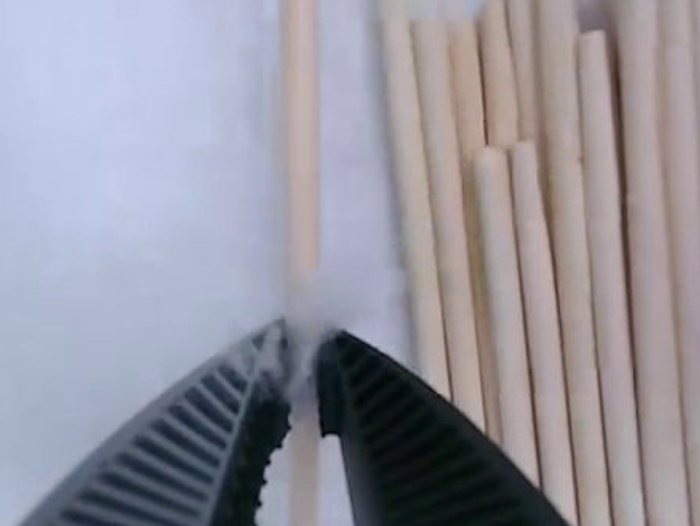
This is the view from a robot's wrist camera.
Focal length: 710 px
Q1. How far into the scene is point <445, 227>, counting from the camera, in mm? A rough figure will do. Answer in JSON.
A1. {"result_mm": 128}

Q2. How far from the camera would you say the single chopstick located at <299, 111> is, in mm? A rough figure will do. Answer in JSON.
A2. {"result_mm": 122}

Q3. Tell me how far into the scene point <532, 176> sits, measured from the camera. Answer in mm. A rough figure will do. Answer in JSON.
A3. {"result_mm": 123}

